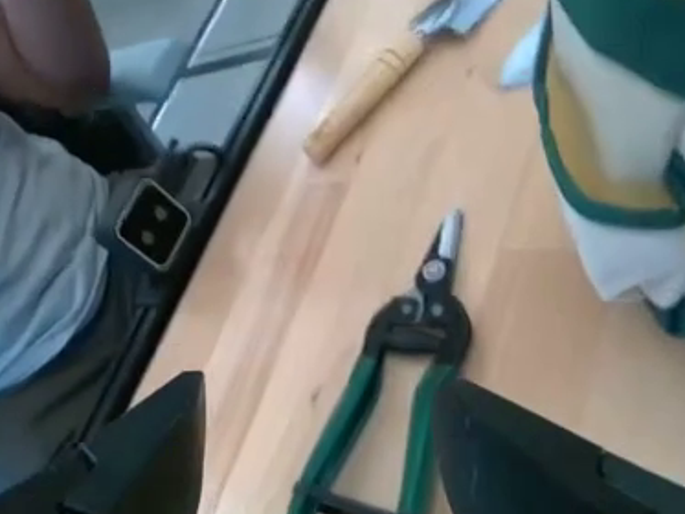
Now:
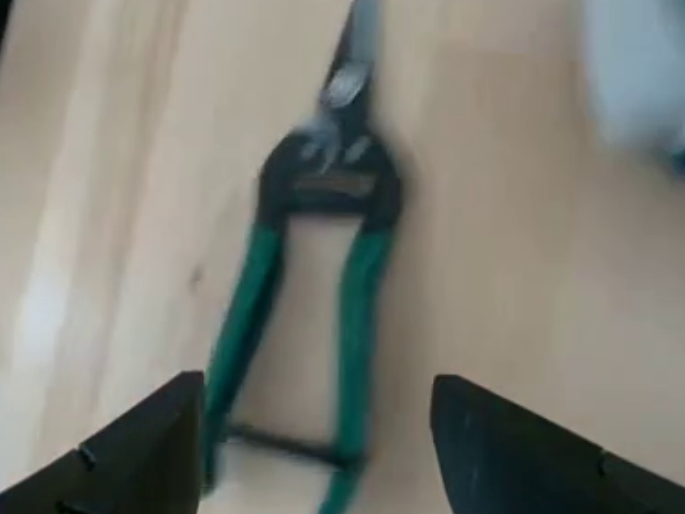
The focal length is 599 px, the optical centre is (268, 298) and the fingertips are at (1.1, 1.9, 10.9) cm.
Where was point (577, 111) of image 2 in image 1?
[589, 291]
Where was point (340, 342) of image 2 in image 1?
[411, 439]
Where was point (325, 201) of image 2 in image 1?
[413, 342]
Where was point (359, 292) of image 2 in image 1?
[428, 403]
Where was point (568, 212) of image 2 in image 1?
[588, 361]
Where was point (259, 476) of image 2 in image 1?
out of view
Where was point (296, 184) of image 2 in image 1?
[393, 330]
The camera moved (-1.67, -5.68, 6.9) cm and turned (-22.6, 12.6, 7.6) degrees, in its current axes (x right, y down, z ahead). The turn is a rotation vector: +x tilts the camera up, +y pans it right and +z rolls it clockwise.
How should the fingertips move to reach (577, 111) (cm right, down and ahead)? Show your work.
In image 1: (589, 291)
Lens distortion: small
With the camera's turn undone = (589, 291) rotated by (22.6, -12.6, -7.6) degrees = (437, 16)
Parallax in x = 437 - 577 = -140 px
Pixels from centre = 437 - 268 = 169 px
Depth = (focal length * move right - pixels from centre * move ahead) / parallax = (599 * (-1.67) - 169 * 6.9) / (-140) = (-1000.33 - 1166.1) / (-140) = -2166.43 / (-140) = 15.5 cm
Right of the camera = (x - centre x) * depth / focal length = (577 - 268) * 15.5 / 599 = 8.0 cm
Down from the camera = (y - centre y) * depth / focal length = (111 - 298) * 15.5 / 599 = -4.8 cm
From the fingertips = (right, down, depth) - fingertips = (8.0, -4.8, 15.5) - (1.1, 1.9, 10.9) = (6.9, -6.7, 4.6) cm
Would the fingertips close on that exact spot? no
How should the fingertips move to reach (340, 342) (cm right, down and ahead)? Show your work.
In image 1: (411, 439)
Lens distortion: small
With the camera's turn undone = (411, 439) rotated by (22.6, -12.6, -7.6) degrees = (276, 188)
Parallax in y = 188 - 342 = -154 px
Pixels from centre = 188 - 298 = -110 px
Depth = (focal length * move down - pixels from centre * move ahead) / parallax = (599 * (-5.68) - (-110) * 6.9) / (-154) = (-3402.32 - (-759)) / (-154) = -2643.32 / (-154) = 17.2 cm
Right of the camera = (x - centre x) * depth / focal length = (340 - 268) * 17.2 / 599 = 2.1 cm
Down from the camera = (y - centre y) * depth / focal length = (342 - 298) * 17.2 / 599 = 1.3 cm
From the fingertips = (right, down, depth) - fingertips = (2.1, 1.3, 17.2) - (1.1, 1.9, 10.9) = (1.0, -0.6, 6.3) cm
Would the fingertips close on that exact spot? no
